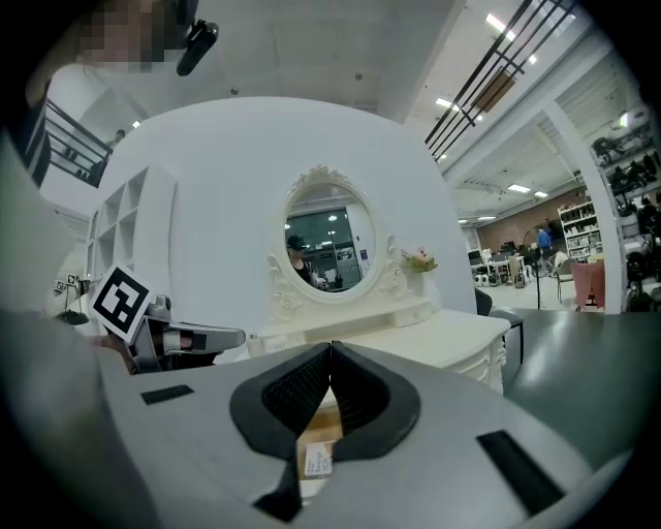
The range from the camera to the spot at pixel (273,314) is 67.4 centimetres.
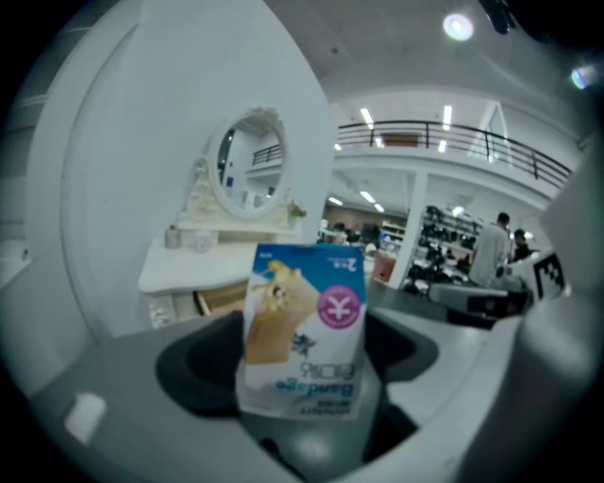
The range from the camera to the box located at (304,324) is 7.2 centimetres.
